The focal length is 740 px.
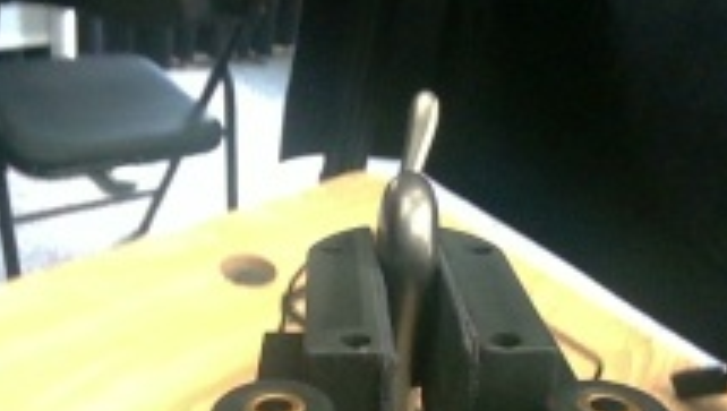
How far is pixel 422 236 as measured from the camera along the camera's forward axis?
0.322 ft

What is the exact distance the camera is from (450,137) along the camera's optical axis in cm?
176.5

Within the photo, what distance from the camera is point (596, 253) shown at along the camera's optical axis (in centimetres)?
155.4

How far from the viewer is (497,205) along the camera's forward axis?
171.1 centimetres

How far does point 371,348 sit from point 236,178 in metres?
1.30

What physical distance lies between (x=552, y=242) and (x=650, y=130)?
1.080ft

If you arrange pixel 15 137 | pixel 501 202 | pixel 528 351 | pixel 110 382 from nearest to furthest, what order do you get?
pixel 528 351 → pixel 110 382 → pixel 15 137 → pixel 501 202

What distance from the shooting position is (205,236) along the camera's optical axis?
0.67m

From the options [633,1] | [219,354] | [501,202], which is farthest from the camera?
[501,202]

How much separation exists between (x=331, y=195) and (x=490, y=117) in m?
0.96

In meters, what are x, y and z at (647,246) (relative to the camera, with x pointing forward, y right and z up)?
(1.475, 0.556, -0.083)

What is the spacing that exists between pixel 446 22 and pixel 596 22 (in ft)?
1.19

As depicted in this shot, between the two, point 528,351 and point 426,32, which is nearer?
point 528,351

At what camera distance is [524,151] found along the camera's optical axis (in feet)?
5.33

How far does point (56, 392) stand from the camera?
1.542 feet

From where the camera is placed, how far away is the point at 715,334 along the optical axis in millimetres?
1411

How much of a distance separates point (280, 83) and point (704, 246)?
5.423ft

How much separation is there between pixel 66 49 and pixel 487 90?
108.3cm

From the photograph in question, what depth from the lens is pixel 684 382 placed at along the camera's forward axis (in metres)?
0.59

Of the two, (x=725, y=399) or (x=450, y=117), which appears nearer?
(x=725, y=399)

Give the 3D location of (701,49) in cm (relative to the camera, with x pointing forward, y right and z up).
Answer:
(133.3, 58.5, 26.8)

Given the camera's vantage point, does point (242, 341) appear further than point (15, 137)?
No

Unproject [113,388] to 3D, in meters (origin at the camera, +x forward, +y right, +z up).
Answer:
(0.483, -0.169, -0.124)
